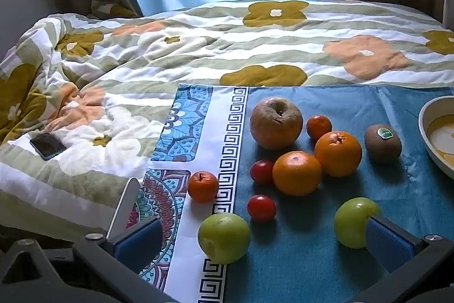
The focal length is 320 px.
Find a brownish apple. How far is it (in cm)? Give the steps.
Location: (276, 123)
Edges: (249, 123), (303, 123)
Size in the image = 303 - 249 = 54 px
True size ≈ 7.0 cm
Distance from the camera = focal length * true size / size in the image = 320 * 7.0 / 54 = 41.5 cm
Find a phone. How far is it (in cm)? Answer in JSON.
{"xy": [47, 145], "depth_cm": 76.1}
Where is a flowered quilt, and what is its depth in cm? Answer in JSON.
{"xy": [227, 48], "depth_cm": 109.3}
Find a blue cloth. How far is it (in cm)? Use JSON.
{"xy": [312, 270], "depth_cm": 31.1}
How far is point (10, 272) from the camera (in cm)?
6.5
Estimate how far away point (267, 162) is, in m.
0.394
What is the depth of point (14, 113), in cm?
78.6
